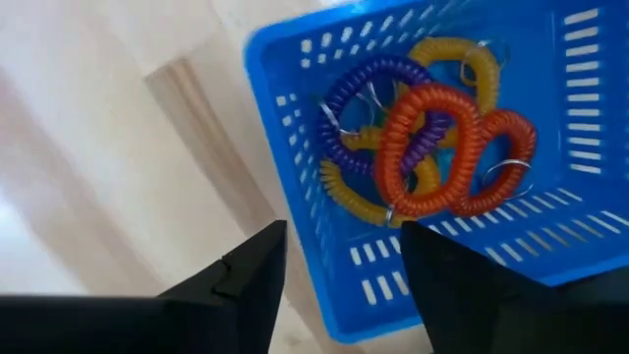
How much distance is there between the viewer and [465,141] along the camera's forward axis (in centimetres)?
12.4

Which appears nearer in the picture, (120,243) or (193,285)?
(193,285)

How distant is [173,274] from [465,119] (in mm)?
159

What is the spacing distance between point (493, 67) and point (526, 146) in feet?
0.133

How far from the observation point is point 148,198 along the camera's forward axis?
158 millimetres

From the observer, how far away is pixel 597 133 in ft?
0.483

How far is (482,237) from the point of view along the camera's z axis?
148mm

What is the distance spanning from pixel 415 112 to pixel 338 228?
0.076 metres

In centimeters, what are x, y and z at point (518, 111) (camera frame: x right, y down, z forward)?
(10.3, -3.4, 15.9)

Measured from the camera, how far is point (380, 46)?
5.43 inches

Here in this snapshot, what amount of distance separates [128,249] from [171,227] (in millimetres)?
26

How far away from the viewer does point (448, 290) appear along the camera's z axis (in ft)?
0.245

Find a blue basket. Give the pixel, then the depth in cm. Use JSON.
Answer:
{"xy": [550, 128], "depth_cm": 16.2}

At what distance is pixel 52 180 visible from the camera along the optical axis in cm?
15.2

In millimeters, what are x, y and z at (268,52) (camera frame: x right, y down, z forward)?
(-14, -37, 94)

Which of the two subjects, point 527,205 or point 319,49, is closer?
point 319,49

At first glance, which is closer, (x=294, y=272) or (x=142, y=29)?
(x=142, y=29)

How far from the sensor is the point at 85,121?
14.6 centimetres
